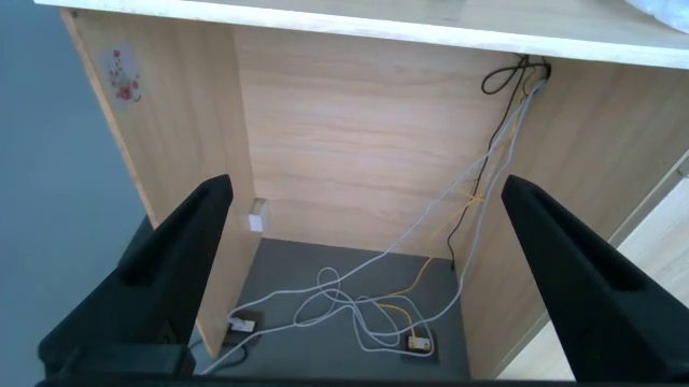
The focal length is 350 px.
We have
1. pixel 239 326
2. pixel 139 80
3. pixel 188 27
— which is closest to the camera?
pixel 139 80

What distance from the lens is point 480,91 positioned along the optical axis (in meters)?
0.939

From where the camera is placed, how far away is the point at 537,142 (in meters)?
0.863

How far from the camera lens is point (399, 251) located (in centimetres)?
138.2

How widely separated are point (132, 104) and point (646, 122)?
80.7 centimetres

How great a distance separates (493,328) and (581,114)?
0.597 m

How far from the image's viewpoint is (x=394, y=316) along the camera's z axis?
1.212m

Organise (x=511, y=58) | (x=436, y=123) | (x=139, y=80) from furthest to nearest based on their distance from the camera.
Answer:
1. (x=436, y=123)
2. (x=511, y=58)
3. (x=139, y=80)

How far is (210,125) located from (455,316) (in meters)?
0.980

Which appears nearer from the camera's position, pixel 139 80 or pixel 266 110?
pixel 139 80

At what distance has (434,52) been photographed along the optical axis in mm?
884

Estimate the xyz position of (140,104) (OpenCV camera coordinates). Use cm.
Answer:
(-34.1, -15.5, 58.6)

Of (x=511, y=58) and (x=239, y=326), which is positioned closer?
(x=511, y=58)

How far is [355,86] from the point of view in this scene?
37.76 inches

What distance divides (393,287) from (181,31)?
3.293ft

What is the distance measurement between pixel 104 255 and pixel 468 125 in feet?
4.599

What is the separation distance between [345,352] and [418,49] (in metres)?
0.908

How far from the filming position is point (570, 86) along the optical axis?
76.1cm

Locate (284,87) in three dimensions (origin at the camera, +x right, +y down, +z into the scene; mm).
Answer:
(-170, -305, 980)

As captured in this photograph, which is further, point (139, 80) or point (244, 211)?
point (244, 211)

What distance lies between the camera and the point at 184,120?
2.391 ft

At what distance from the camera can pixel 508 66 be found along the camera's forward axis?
0.891 metres

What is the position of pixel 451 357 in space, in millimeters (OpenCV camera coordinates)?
(332, 506, 1134)
